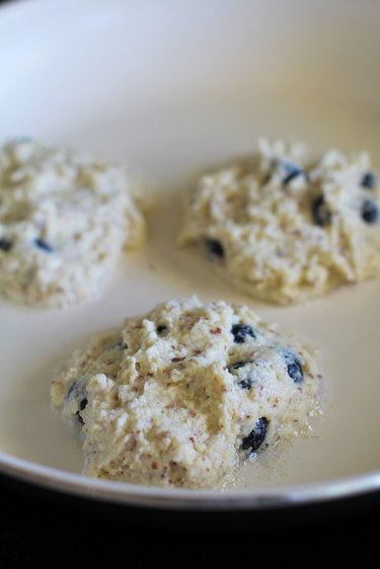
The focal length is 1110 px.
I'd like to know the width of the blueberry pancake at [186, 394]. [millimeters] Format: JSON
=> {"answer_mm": 70}
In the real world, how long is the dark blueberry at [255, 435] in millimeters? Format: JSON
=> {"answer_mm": 10}
